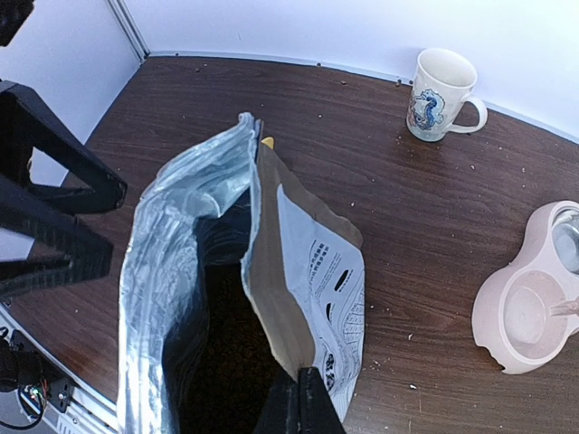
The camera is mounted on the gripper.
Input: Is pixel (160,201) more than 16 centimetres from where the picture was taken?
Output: nope
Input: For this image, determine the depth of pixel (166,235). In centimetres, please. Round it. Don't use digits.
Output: eleven centimetres
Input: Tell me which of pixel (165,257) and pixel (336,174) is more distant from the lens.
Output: pixel (336,174)
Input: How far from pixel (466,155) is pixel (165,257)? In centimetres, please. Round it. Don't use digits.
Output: fifty-one centimetres
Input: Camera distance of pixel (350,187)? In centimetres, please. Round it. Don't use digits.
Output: forty-six centimetres
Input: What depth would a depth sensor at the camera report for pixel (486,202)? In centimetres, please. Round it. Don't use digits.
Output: forty-three centimetres
